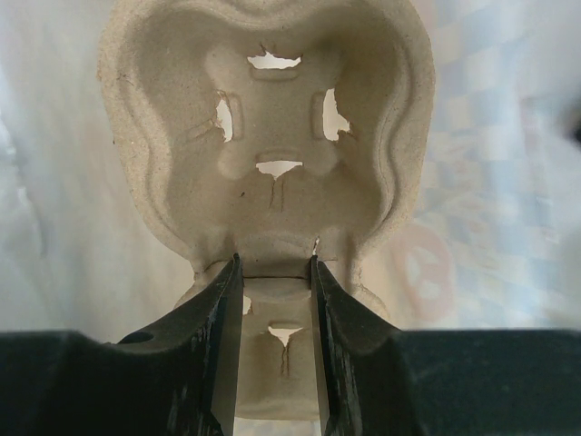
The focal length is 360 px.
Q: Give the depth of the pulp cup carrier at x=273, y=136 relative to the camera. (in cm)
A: Approx. 15.7 centimetres
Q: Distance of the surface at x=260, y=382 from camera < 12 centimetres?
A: Nope
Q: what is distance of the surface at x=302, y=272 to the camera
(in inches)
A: Approx. 5.8 inches
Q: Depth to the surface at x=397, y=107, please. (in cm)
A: Approx. 11.3 centimetres
